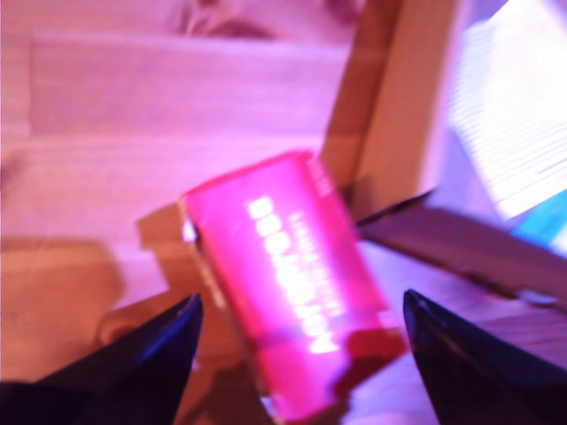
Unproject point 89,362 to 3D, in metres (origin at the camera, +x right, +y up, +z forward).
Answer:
(-0.042, -0.031, 0.085)

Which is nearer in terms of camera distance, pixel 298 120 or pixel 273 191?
pixel 273 191

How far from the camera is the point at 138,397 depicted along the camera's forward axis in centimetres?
8.7

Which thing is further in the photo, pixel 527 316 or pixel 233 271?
pixel 527 316

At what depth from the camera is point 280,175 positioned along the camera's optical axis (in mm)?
109

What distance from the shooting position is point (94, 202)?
16.1 centimetres

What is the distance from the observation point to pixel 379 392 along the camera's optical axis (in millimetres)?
173

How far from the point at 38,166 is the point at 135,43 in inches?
2.63

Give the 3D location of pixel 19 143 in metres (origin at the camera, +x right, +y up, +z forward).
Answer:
(-0.105, 0.029, 0.159)

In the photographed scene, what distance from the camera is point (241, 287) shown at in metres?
0.103

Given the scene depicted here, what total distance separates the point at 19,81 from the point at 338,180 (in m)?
0.140

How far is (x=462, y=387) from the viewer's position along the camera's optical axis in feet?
0.299

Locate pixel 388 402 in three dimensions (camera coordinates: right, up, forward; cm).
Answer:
(4.4, -8.1, 17.3)

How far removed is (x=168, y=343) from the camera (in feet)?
0.332

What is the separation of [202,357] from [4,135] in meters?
0.117

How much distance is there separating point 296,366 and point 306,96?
13.0cm

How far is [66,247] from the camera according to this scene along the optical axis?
0.511 ft

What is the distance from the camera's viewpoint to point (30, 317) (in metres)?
0.149

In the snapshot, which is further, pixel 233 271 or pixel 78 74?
pixel 78 74

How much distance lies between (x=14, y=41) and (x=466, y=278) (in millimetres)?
225

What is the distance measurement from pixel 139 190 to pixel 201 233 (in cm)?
7.4
